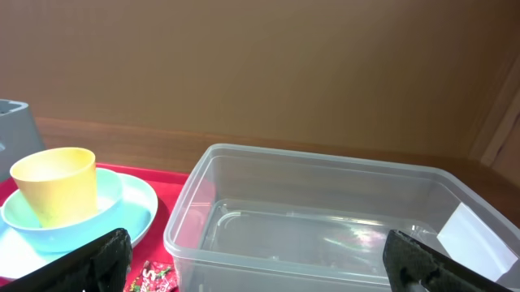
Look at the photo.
[request] From the camera's view, which side of the gripper is the small red printed snack wrapper at x=156, y=280 on, left or right?
Options: right | left
[reply] left
[request] To slide the plate at x=22, y=259 to the horizontal centre of the photo, which way should it move, left or right?
Options: right | left
[reply] right
